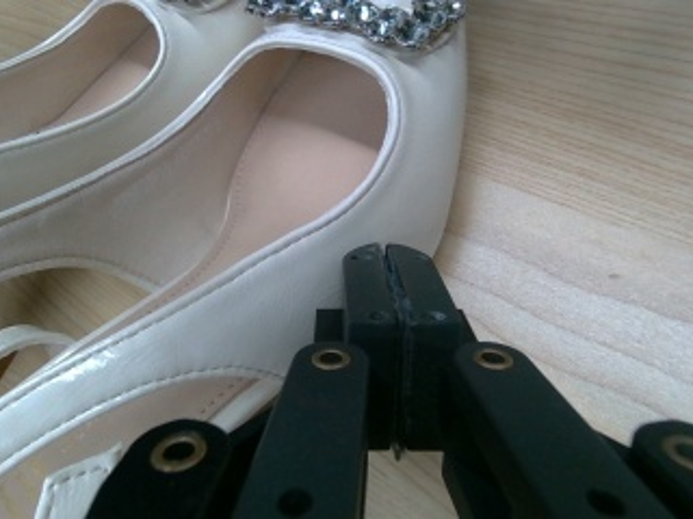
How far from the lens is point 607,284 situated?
11.8 centimetres

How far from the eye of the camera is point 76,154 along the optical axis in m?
0.12

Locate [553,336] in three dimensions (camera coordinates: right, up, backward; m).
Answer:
(0.052, -0.019, -0.118)

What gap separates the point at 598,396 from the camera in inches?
4.36

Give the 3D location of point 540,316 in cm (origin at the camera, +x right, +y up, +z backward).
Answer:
(5.0, -1.5, -12.1)

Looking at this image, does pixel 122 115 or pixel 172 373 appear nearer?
pixel 172 373

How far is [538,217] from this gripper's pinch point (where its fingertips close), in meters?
0.05

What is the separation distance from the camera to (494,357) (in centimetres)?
7.3

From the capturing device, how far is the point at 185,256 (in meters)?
0.15

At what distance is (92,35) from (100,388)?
0.15 meters

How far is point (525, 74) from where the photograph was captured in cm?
14.4

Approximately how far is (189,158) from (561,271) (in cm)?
11.1

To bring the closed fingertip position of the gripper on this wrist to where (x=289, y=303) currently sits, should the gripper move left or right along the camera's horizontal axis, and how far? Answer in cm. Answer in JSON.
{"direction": "left", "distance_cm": 2.0}

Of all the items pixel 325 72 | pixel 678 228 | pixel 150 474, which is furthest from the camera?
pixel 325 72

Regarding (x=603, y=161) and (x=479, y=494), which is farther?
(x=603, y=161)

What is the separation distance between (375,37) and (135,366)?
99mm

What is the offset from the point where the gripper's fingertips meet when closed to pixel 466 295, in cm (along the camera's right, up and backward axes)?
(2.4, -0.3, -1.7)

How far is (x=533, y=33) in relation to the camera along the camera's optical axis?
14.7cm

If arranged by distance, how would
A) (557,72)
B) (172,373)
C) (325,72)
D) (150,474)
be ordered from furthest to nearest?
(325,72), (557,72), (172,373), (150,474)

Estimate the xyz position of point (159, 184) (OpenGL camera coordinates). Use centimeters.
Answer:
(-5.3, 2.1, -13.2)

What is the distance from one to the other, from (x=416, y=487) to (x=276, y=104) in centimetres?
13.3

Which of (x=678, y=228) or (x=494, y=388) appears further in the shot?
(x=678, y=228)

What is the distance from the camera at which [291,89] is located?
17.1 cm

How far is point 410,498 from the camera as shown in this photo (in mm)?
118

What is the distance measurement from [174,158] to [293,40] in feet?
0.16

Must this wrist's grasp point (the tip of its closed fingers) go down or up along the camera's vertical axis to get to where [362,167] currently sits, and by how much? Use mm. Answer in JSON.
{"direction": "up", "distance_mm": 35}

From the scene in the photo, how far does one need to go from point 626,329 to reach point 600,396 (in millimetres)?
17
